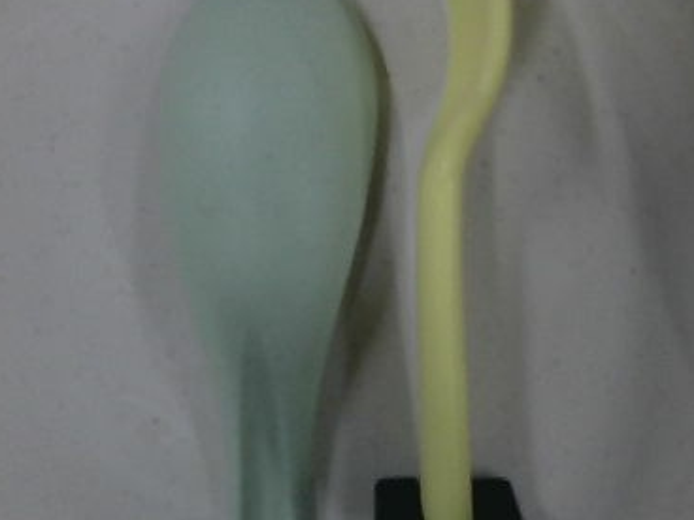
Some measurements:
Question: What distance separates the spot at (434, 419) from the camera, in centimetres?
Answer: roughly 14.0 cm

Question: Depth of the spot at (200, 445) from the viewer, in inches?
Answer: roughly 6.3 in

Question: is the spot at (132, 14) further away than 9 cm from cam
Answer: yep

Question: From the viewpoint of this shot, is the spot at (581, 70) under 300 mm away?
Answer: yep

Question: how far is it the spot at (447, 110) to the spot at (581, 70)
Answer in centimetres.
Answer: roughly 2.3 cm

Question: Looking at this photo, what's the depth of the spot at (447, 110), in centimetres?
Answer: roughly 14.1 cm

